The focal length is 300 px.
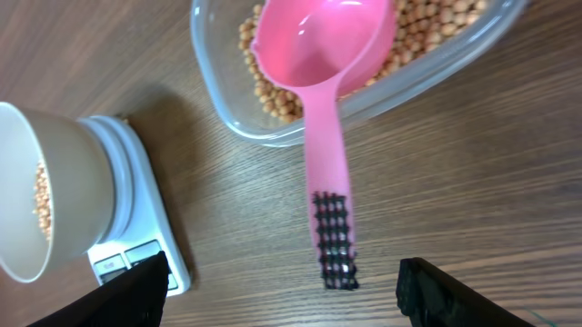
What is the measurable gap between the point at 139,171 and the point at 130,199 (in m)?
0.030

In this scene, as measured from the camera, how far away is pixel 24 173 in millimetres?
334

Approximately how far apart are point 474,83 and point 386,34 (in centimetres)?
7.3

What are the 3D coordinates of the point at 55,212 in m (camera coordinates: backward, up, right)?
(-0.230, -0.039, -0.184)

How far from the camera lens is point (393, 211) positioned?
0.653ft

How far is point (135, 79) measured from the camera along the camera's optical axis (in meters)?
0.327

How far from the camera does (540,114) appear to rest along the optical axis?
0.156 m

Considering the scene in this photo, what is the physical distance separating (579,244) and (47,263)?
367 mm

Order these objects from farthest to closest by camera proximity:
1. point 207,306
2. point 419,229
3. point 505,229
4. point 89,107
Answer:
point 89,107 → point 207,306 → point 419,229 → point 505,229

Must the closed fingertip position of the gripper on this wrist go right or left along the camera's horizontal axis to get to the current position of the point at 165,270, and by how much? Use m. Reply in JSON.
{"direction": "left", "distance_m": 0.038}

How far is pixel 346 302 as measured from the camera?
22.2 centimetres

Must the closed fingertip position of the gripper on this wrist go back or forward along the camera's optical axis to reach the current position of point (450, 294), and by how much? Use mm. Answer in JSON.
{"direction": "back", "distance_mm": 25}

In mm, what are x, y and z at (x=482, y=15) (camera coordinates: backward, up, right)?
(-108, 55, 72)

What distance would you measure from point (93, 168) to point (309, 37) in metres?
0.229

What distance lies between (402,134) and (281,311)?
17.8cm

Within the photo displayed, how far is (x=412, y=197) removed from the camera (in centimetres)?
19.2

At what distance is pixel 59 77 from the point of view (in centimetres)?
41.2

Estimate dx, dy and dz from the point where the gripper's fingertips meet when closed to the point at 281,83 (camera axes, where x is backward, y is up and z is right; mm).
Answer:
(-60, 77, -3)

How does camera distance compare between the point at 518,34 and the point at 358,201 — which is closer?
the point at 518,34

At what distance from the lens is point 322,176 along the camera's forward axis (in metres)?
0.130

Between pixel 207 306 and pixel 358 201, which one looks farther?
pixel 207 306

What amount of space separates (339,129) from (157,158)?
25.0 centimetres

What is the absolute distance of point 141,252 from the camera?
31.3cm

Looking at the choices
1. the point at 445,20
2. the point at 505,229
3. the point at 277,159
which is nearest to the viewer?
the point at 445,20

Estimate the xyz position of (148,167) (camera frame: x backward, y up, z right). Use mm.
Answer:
(-310, -5, -147)

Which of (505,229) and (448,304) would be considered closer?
(448,304)

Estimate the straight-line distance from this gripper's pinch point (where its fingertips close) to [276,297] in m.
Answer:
0.179
